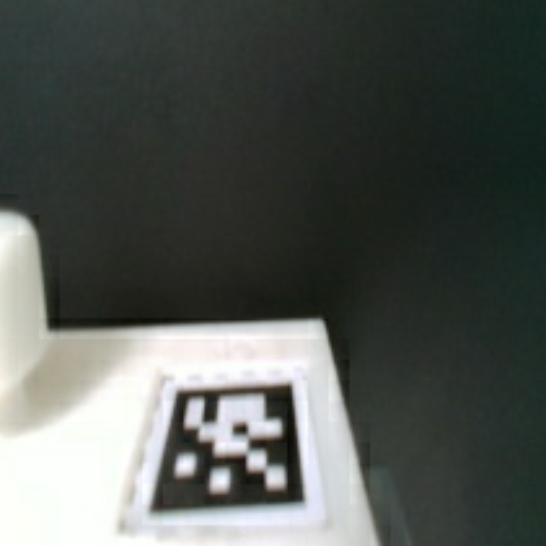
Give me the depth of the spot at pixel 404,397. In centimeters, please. 10
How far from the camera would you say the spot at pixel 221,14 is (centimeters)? 9
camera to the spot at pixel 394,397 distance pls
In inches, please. 4
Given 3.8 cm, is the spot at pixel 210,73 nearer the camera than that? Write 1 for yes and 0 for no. 0
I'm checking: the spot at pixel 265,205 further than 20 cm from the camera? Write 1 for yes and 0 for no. 0
